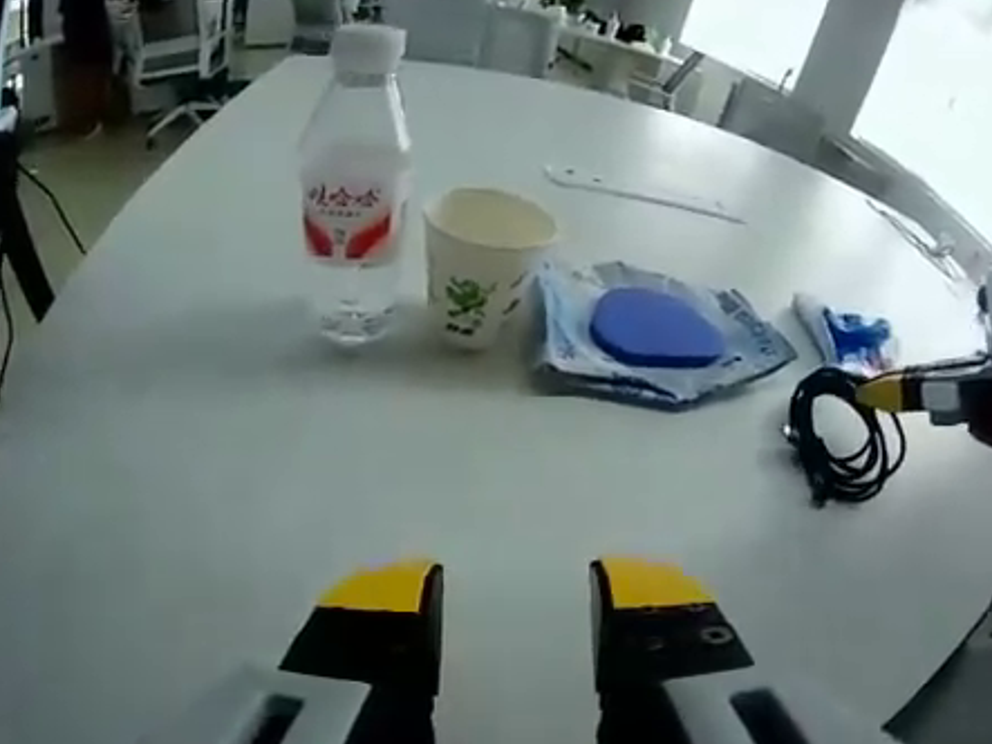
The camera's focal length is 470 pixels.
The paper cup length, in centimetres?
Answer:
I make the paper cup about 9.3 cm.
For my lab report, what is the width of the paper cup, in centimetres?
Answer:
About 6.2 cm across.
What depth does the camera see the paper cup at, in centimetres?
Answer:
About 24.6 cm.
